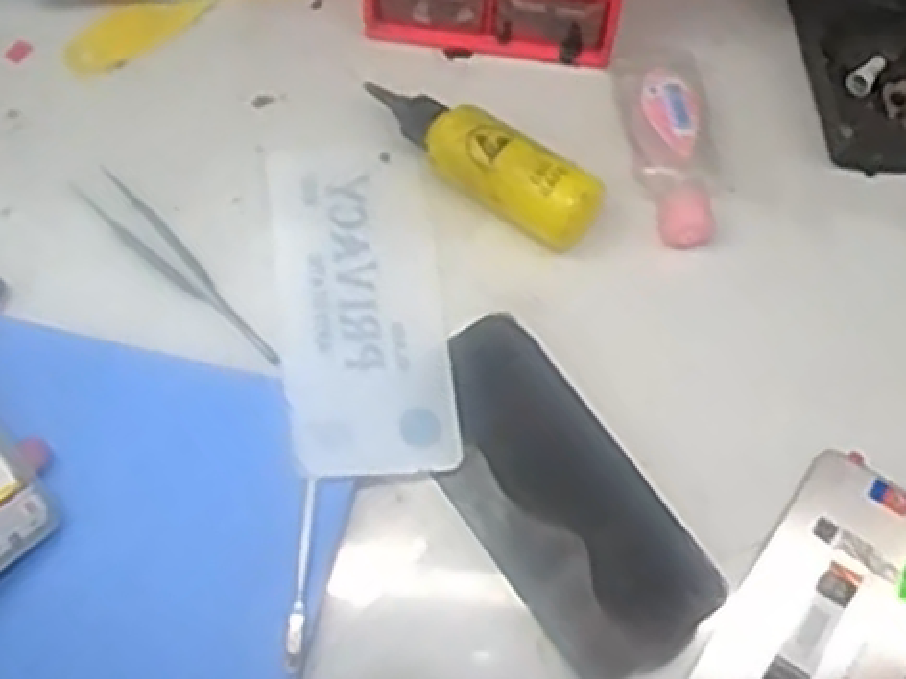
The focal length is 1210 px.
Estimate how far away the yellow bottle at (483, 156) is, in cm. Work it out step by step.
Edges: (367, 82), (592, 227)
Physical size across the view: about 12.2 cm
Size in pixels = sqrt((592 - 367)^2 + (227 - 82)^2) = 268 px
Depth = focal length * physical size / size in pixels = 1210 * 12.2 / 268 = 55.1 cm
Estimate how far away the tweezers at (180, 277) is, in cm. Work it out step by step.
Edges: (76, 190), (279, 366)
Physical size across the view: about 12.3 cm
Size in pixels = sqrt((279 - 76)^2 + (366 - 190)^2) = 269 px
Depth = focal length * physical size / size in pixels = 1210 * 12.3 / 269 = 55.3 cm
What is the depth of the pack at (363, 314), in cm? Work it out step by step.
Edges: (337, 149), (380, 477)
Physical size across the view: about 14.8 cm
Size in pixels = sqrt((380 - 337)^2 + (477 - 149)^2) = 331 px
Depth = focal length * physical size / size in pixels = 1210 * 14.8 / 331 = 54.1 cm
